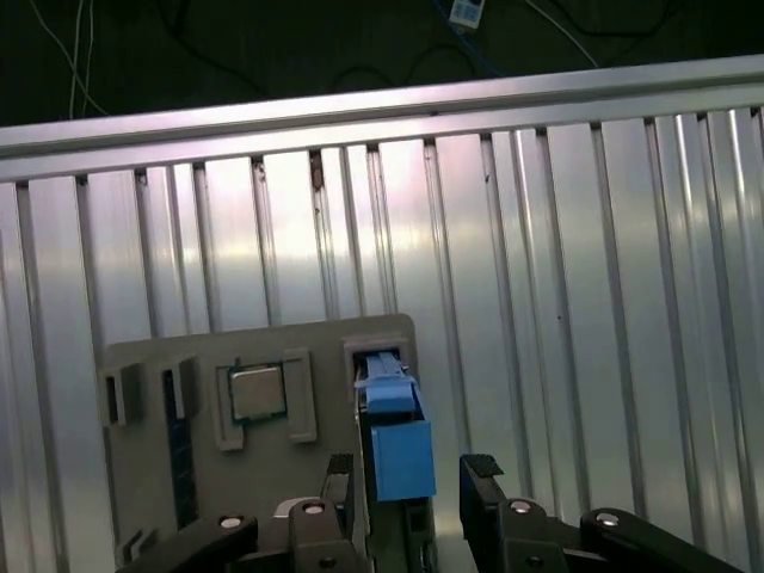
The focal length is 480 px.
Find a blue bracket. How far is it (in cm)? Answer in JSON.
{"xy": [399, 424], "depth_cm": 16.6}
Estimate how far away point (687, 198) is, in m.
0.34
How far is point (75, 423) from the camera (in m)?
0.32
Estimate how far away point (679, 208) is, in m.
0.34
